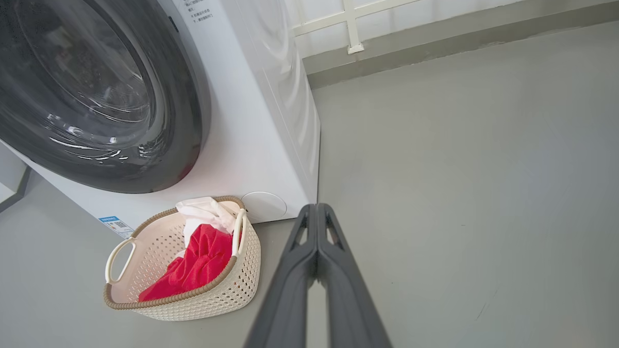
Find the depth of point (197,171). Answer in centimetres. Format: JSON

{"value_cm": 51.3}

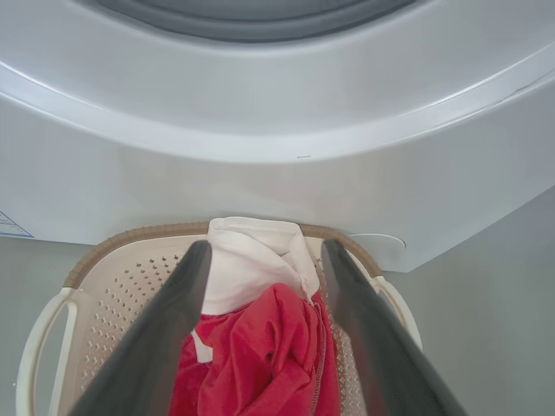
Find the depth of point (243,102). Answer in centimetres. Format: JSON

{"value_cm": 18.4}

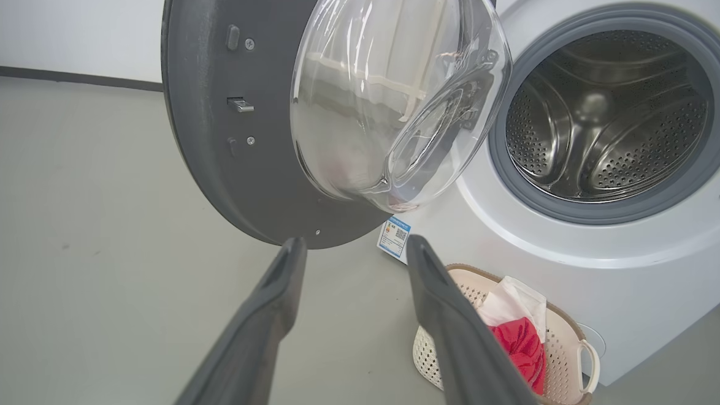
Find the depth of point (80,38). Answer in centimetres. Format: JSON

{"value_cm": 117.6}

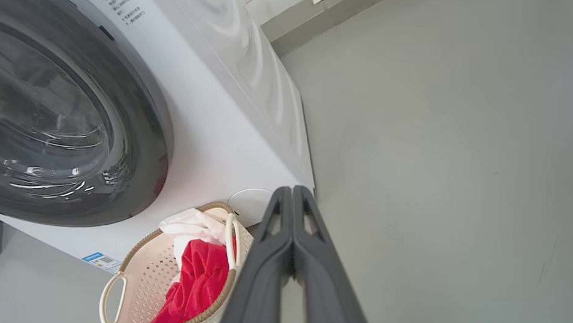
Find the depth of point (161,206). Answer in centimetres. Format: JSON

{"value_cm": 58.6}

